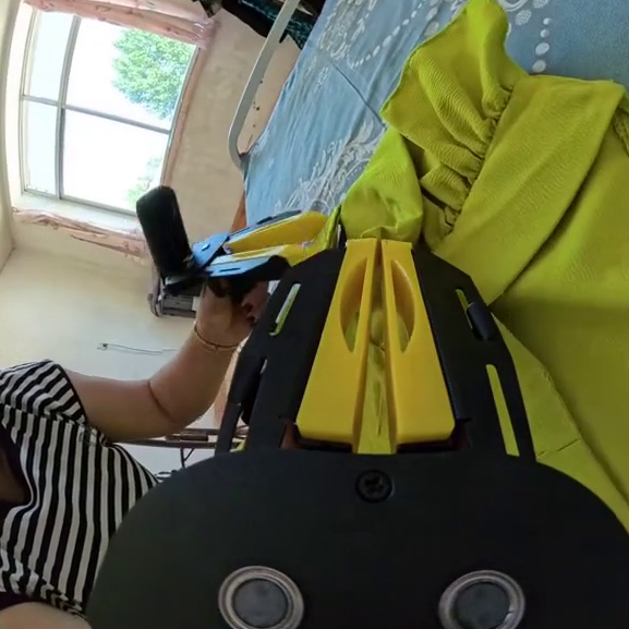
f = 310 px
point [483, 94] distance from lens: 11 cm.
estimated depth of point [115, 144]: 266 cm.
depth reading for point [508, 105]: 11 cm.
which farther point [202, 112] or point [255, 371]: Point [202, 112].
viewer distance to point [608, 52]: 7 cm.
point [591, 93] camera range: 7 cm.
